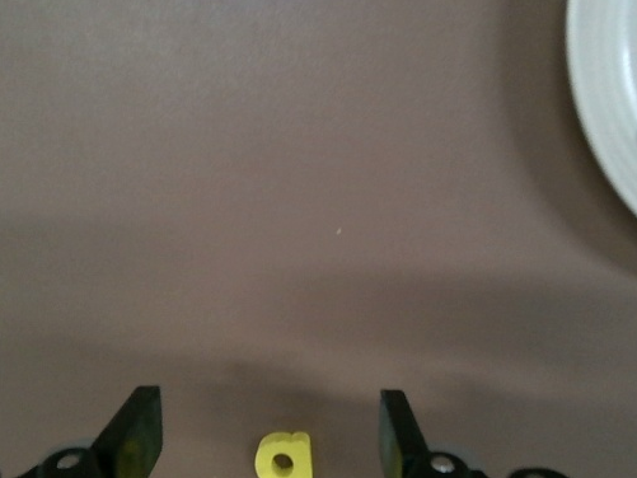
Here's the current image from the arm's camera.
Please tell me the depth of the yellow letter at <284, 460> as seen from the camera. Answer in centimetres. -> Somewhere near 22.5 cm.
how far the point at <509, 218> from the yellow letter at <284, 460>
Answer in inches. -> About 5.7 in.
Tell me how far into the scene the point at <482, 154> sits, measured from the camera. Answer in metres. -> About 0.197 m.
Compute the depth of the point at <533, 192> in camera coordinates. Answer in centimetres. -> The depth is 19.8 cm.
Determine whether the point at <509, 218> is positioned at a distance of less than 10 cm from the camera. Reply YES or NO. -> NO
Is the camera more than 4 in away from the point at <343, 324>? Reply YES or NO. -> YES
